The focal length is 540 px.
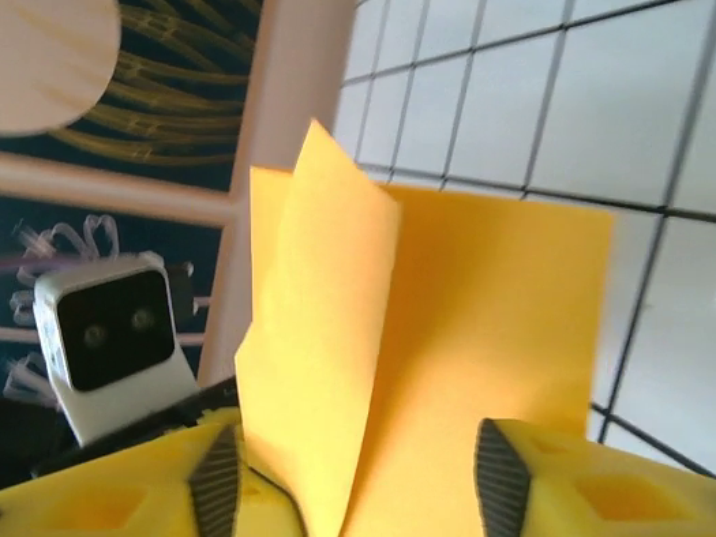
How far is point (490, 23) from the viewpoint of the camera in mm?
393

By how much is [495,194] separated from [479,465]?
29.2 cm

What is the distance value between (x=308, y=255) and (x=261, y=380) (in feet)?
0.165

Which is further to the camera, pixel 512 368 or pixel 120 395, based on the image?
pixel 120 395

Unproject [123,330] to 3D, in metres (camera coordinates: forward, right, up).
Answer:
(0.200, -0.088, -0.023)

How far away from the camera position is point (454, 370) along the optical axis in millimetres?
105

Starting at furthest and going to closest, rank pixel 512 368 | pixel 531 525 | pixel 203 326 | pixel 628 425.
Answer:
pixel 203 326
pixel 628 425
pixel 512 368
pixel 531 525

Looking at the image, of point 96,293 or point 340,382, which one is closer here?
point 340,382

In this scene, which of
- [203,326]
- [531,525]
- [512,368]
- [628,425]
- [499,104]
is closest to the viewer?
[531,525]

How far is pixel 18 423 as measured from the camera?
24.4cm

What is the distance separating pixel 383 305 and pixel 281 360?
0.146ft

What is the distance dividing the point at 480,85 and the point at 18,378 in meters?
0.661

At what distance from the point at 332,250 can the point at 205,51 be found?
0.653m

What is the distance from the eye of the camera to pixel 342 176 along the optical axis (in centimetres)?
9.8

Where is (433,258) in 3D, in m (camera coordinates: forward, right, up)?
(0.102, 0.014, 0.002)

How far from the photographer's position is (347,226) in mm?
101

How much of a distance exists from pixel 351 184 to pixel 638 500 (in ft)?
0.212

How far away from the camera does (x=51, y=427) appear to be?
252 mm

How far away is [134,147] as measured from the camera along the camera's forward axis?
665 mm

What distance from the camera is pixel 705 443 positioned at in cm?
21.9

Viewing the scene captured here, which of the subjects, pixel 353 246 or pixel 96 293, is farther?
pixel 96 293

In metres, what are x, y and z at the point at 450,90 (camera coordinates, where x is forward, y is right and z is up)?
(0.435, 0.076, 0.145)

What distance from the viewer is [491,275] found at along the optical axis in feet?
0.320
